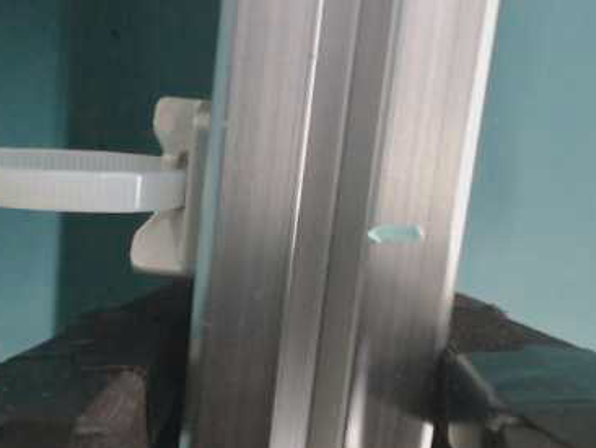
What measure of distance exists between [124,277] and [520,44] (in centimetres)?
8.2

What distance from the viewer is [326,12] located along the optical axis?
0.364 feet

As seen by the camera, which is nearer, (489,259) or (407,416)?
(407,416)

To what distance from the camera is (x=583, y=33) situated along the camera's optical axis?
0.18 meters

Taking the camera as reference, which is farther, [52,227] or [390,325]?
[52,227]

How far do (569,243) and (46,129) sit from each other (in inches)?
3.77

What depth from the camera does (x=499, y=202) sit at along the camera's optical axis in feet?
0.62

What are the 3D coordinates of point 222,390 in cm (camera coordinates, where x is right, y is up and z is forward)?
(-0.8, -1.9, 11.5)

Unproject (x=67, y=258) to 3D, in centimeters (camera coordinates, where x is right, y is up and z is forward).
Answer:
(-4.1, -0.6, 18.5)

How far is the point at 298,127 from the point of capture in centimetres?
11.2

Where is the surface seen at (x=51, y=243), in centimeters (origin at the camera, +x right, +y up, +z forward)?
(-4.4, -0.3, 18.5)

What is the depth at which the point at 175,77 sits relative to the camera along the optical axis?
0.18 metres

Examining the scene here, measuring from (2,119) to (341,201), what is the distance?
85 mm

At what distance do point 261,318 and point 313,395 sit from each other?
1.1 centimetres

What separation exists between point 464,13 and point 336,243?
0.03 m

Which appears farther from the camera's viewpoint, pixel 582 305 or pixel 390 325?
pixel 582 305

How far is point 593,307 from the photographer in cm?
19.3

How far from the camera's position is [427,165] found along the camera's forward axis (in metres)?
0.11

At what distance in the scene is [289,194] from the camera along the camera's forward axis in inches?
4.46

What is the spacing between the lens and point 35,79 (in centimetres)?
17.7

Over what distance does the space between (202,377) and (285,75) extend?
0.03m
